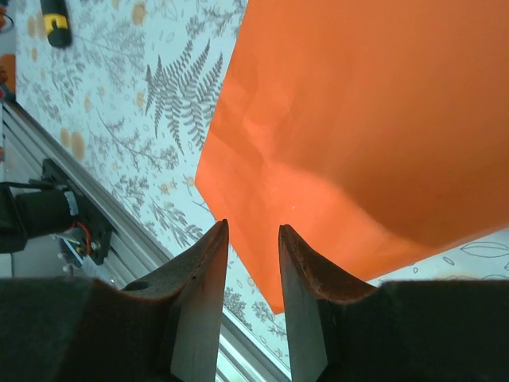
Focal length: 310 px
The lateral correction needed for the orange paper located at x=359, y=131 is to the right.
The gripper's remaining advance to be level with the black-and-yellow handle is 32.0 centimeters.
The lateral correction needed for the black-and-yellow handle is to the left.
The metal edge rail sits 29.1 centimeters from the camera.
